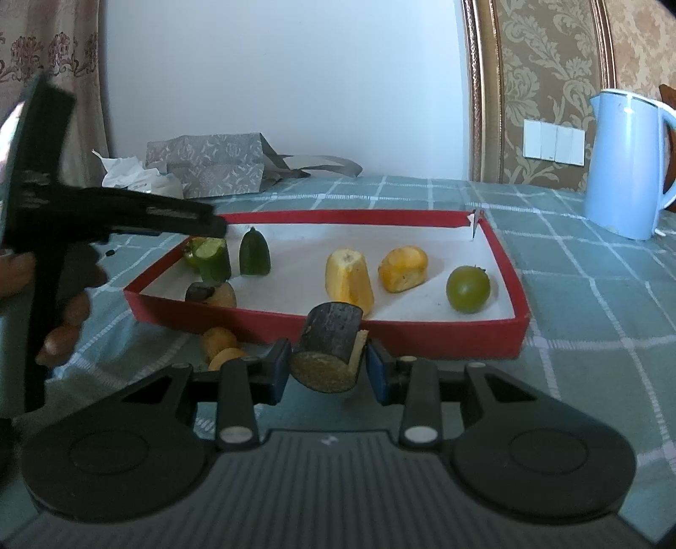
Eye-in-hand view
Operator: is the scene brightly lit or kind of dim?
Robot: kind of dim
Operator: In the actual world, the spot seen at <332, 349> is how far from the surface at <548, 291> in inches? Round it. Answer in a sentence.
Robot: In the real scene, the spot seen at <332, 349> and the surface at <548, 291> are separated by 9 in, point to point.
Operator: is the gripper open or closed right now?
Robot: closed on something
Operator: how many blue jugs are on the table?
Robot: just one
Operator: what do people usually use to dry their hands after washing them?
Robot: a towel
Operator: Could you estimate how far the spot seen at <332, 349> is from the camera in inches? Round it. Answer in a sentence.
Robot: The camera sees the spot seen at <332, 349> at a depth of 5 in.
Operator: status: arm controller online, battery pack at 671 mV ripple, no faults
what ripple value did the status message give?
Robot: the status message gave a ripple of 671 mV.
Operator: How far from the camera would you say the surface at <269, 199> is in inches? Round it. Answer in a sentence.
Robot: From the viewpoint of this photo, the surface at <269, 199> is 21 in away.
